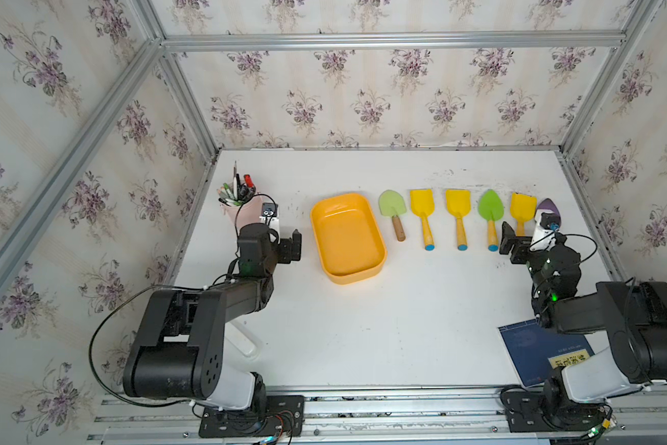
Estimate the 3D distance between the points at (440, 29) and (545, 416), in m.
0.913
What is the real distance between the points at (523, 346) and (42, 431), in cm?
92.0
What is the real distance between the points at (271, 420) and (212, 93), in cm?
85.9
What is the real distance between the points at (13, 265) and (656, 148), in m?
1.285
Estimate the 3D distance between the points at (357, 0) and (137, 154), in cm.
65.6
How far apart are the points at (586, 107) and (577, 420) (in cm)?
85.3
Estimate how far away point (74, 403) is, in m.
0.704
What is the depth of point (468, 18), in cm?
95.7
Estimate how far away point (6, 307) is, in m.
0.581
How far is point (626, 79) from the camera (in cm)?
100.5
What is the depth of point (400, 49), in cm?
102.7
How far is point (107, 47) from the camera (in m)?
0.802
